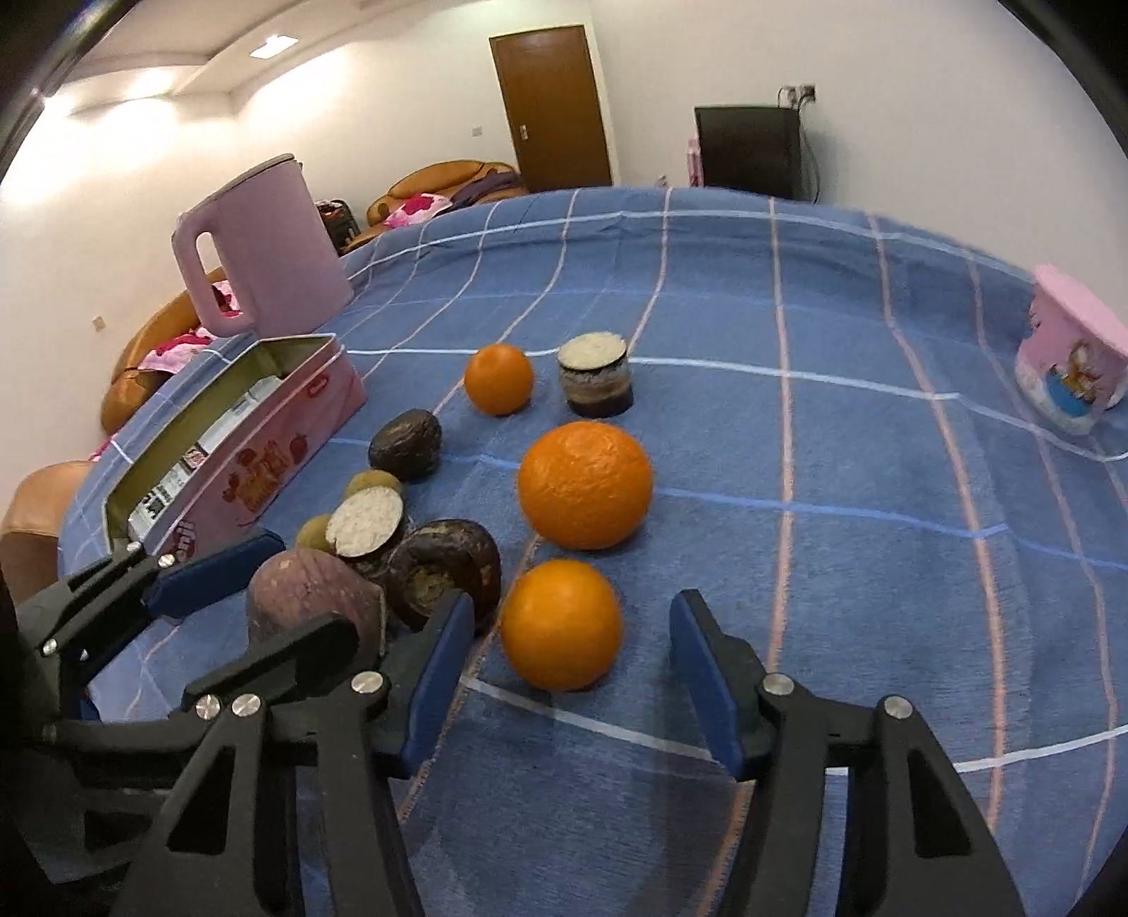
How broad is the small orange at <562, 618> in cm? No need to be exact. 3 cm
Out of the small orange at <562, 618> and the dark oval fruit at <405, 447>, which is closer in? the small orange
